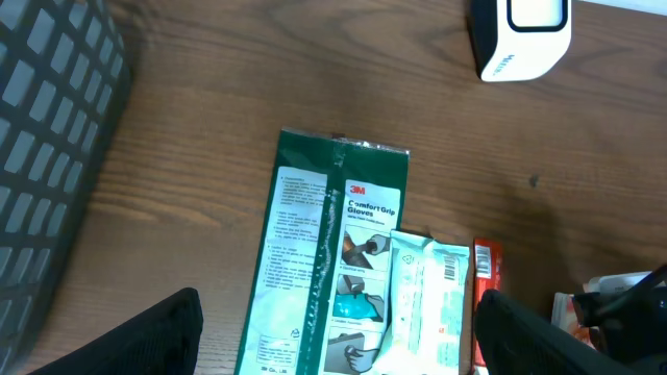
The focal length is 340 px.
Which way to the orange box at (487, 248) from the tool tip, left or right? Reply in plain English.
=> Right.
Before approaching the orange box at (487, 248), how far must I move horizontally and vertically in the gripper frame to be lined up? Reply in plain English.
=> It's 16.0 cm right and 14.2 cm down.
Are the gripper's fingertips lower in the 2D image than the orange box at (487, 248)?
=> Yes.
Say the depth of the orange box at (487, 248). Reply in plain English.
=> It's 35.6 cm away.
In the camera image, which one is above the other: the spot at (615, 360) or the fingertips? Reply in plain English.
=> The fingertips appear above the spot at (615, 360) in the camera image.
